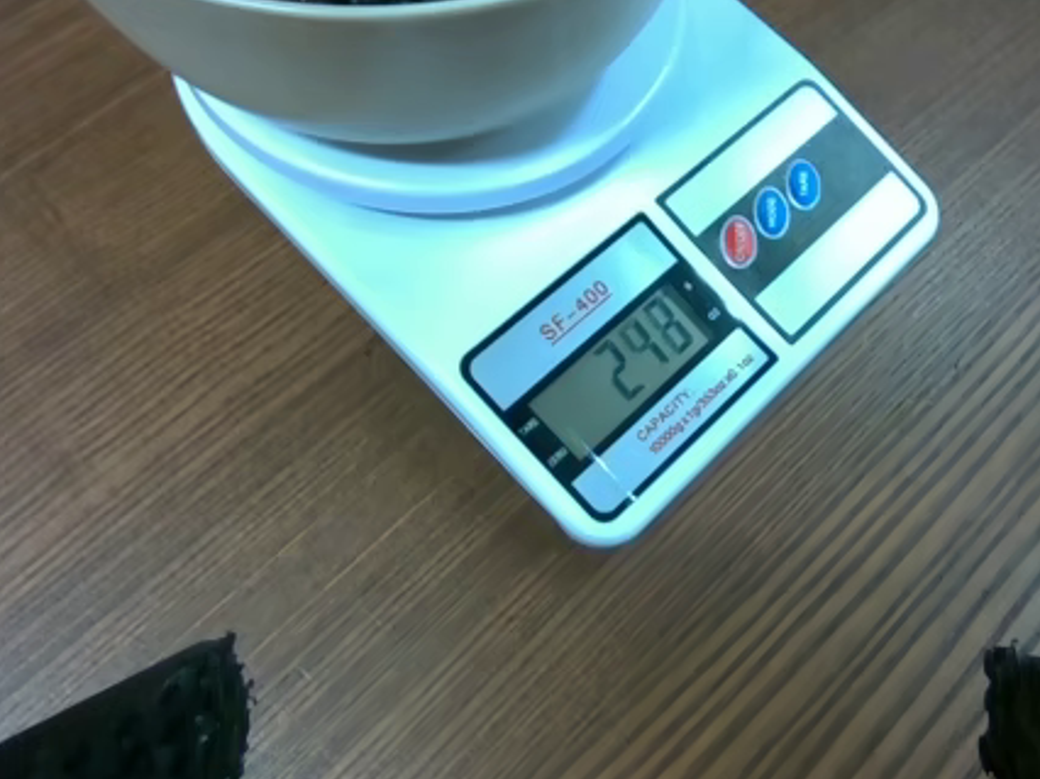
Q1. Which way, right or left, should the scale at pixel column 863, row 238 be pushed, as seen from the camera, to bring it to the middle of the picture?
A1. Left.

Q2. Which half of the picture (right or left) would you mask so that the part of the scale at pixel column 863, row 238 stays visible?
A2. Left.

